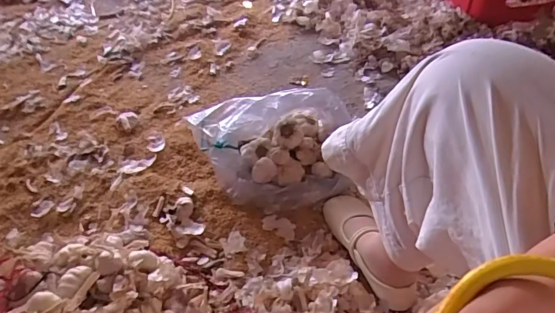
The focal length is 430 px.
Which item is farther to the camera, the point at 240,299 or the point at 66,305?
the point at 240,299

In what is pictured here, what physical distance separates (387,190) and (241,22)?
957 mm

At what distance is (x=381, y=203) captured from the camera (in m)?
0.594

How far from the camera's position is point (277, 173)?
877mm

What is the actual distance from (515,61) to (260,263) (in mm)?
568

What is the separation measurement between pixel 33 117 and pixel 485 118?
110.7 cm

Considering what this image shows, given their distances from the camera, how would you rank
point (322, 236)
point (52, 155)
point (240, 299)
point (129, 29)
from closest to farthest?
1. point (240, 299)
2. point (322, 236)
3. point (52, 155)
4. point (129, 29)

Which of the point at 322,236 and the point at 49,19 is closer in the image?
the point at 322,236

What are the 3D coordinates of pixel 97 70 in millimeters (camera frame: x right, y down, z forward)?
(-516, -247, 1224)

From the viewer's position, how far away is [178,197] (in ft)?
2.915

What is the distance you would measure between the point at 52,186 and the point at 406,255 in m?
0.786

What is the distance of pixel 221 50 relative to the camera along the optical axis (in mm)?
1249

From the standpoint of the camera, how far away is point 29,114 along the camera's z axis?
43.88 inches

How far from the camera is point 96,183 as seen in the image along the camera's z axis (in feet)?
3.132

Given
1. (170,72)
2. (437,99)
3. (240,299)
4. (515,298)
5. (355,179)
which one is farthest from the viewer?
(170,72)

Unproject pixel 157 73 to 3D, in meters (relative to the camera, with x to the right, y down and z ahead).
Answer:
(-0.343, -0.237, 1.215)

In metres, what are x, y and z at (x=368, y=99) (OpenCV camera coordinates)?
(0.234, -0.147, 1.091)

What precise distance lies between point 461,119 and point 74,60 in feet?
3.897

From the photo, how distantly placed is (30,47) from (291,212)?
0.994 meters

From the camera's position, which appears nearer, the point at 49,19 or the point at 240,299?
the point at 240,299

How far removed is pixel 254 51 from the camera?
1256 mm

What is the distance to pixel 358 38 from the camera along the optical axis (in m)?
1.172

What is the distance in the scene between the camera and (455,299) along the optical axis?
0.203 m
